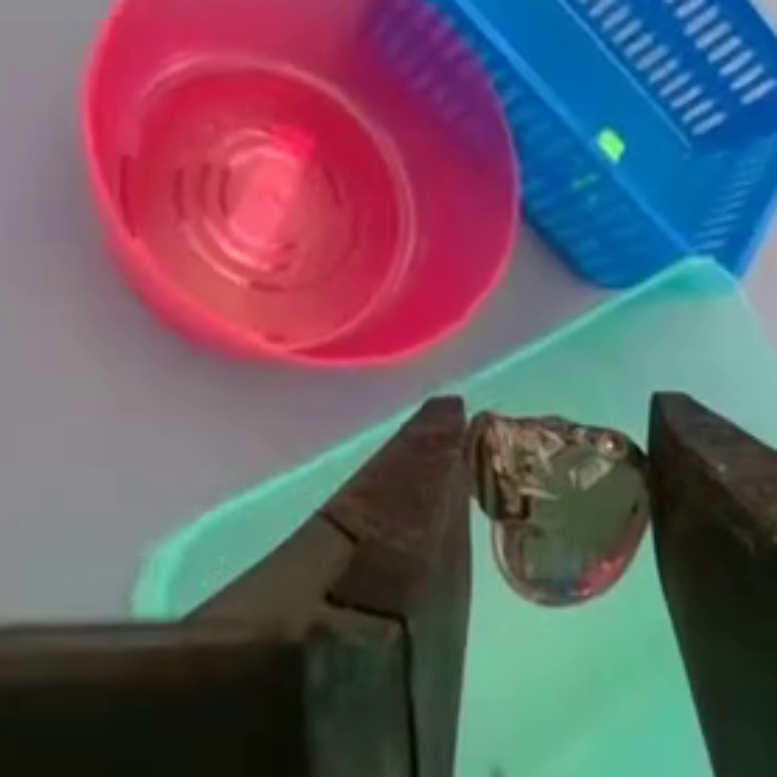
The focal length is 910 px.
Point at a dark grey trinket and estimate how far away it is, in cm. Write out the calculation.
Position in the image: (557, 507)
Opposite edges: (560, 417), (560, 605)
Size in pixels = 605 - 417 = 188 px
Physical size ≈ 2.0 cm
Distance from the camera = focal length * physical size / size in pixels = 910 * 2.0 / 188 = 9.7 cm
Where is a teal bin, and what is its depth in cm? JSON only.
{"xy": [524, 633], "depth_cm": 27.2}
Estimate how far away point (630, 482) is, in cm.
9.8
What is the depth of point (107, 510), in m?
0.222
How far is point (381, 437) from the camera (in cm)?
19.7
